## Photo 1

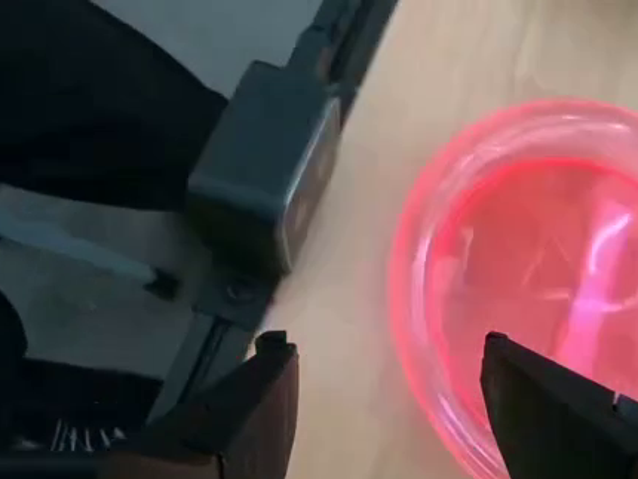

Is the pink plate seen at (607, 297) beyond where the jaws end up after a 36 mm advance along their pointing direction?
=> Yes
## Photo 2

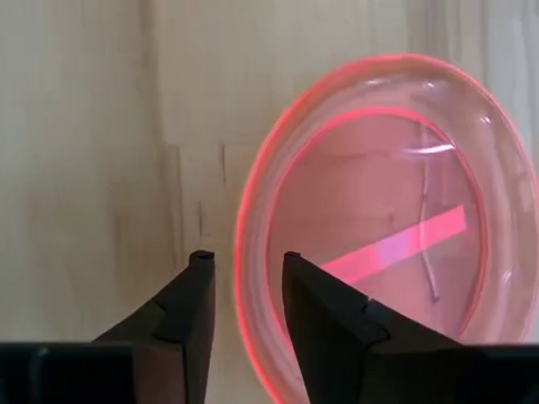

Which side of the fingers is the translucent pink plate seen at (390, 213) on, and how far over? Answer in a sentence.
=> The off-center distance of the translucent pink plate seen at (390, 213) from the gripper centerline is 64 mm to the right.
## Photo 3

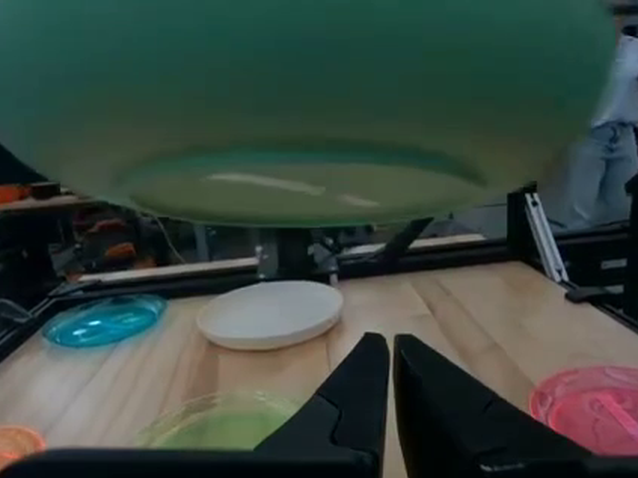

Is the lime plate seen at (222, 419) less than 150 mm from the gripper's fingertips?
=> No
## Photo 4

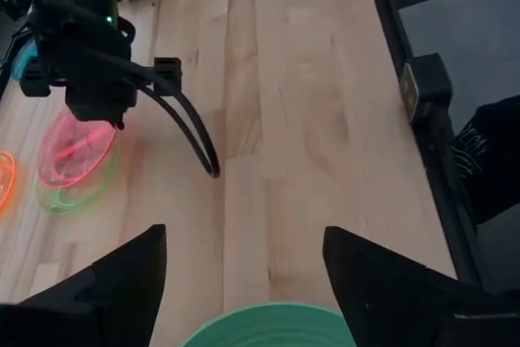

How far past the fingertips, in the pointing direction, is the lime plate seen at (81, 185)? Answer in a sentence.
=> The remaining forward travel before the fingers are even with the lime plate seen at (81, 185) is 337 mm.
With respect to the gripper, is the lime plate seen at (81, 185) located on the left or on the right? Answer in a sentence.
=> Horizontally, the lime plate seen at (81, 185) is offset from the gripper to the left.
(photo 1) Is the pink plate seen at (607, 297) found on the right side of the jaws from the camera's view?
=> Yes
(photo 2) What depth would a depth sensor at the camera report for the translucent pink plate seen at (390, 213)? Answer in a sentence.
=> The camera depth at the translucent pink plate seen at (390, 213) is 159 mm.
